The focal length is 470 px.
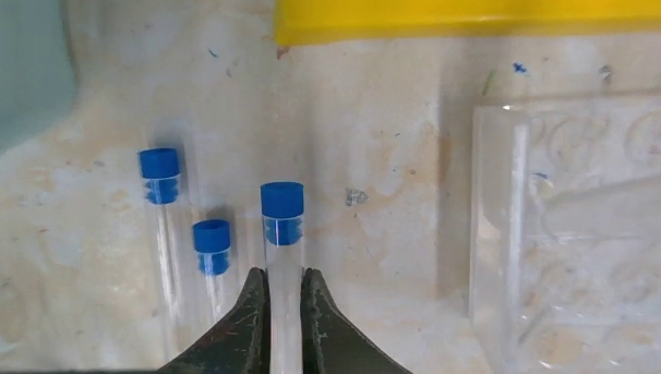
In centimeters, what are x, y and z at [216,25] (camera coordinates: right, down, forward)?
(-3.6, -5.0, 14.9)

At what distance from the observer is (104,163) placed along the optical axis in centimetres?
16.0

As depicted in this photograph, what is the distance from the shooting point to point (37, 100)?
0.424 feet

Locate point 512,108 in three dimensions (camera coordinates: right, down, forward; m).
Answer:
(0.056, -0.024, 0.151)

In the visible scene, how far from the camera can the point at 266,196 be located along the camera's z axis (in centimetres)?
15.0

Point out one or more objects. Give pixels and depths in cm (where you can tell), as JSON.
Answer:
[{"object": "table", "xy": [387, 113], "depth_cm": 15.3}, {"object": "clear plastic tray", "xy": [496, 233]}]

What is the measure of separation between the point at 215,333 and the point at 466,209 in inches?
3.85

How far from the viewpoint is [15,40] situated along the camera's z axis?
0.387 ft

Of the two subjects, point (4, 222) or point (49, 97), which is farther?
point (4, 222)

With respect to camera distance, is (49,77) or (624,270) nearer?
(49,77)

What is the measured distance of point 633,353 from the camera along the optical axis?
0.552 ft

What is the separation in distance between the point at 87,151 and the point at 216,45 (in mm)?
58

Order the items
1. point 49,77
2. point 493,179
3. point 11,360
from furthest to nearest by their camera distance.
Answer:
point 11,360 → point 493,179 → point 49,77

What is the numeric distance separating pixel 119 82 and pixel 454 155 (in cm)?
11.2

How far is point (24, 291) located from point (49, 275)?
1.4 centimetres

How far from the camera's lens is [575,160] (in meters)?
0.154

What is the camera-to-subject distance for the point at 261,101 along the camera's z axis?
153 millimetres

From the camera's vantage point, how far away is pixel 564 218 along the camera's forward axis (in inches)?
6.23
